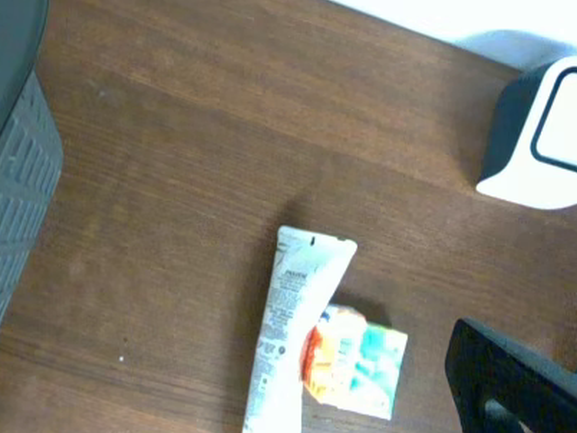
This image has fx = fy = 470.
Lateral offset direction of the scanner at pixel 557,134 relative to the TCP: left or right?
Right
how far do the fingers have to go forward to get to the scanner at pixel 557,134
31.2 cm
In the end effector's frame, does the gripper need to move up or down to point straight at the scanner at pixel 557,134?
Down
